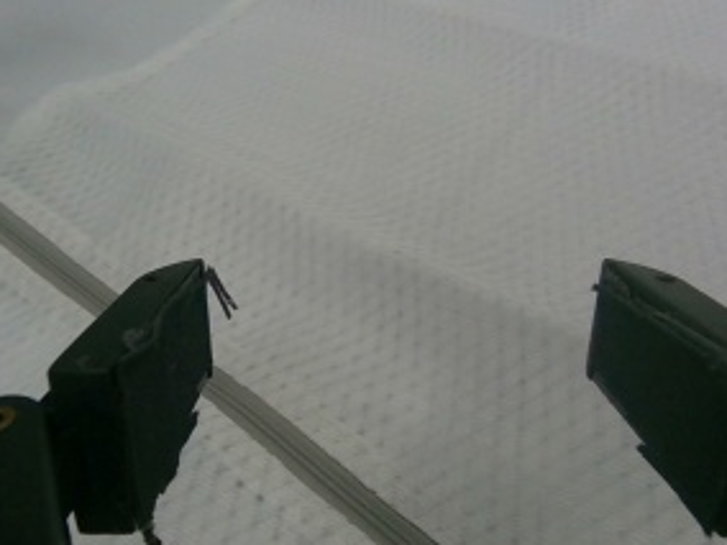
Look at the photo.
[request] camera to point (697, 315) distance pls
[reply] 7.7 cm
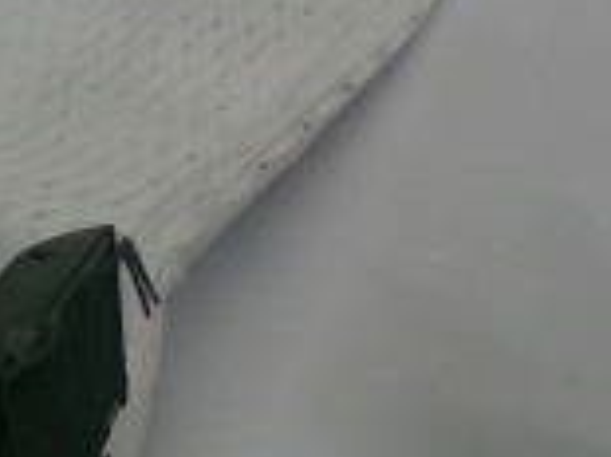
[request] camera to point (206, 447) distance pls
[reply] 14.7 cm
